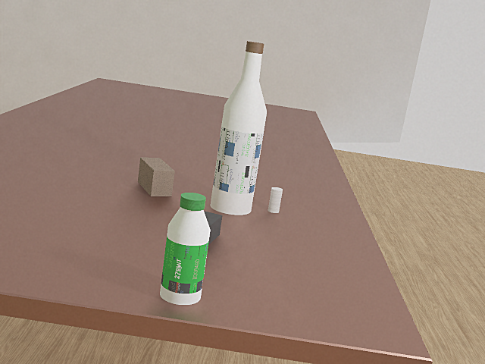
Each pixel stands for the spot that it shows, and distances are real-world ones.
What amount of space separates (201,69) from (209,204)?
12.318 ft

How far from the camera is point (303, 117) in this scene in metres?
2.322

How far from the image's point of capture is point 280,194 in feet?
3.766

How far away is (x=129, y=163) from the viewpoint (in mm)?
1341

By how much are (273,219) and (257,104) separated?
209 millimetres

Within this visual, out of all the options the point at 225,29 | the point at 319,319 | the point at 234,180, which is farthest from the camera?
the point at 225,29

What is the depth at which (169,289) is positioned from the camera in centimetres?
75.1

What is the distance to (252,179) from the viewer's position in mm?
1109

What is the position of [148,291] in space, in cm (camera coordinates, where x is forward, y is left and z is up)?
(77.4, 11.7, -13.6)

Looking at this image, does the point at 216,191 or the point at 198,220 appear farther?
the point at 216,191

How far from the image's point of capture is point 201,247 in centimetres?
74.1

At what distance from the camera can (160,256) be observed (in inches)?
34.78

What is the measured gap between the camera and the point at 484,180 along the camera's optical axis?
5.239 meters

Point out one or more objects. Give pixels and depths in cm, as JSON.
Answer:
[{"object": "box", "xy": [156, 177], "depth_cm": 113.3}, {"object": "bottle", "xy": [240, 139], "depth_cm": 107.4}]

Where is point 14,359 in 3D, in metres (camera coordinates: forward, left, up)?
(1.810, 0.663, -0.517)

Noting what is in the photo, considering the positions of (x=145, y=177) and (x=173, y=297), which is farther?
(x=145, y=177)

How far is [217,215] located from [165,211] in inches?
4.89

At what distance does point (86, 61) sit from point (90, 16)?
0.297 meters
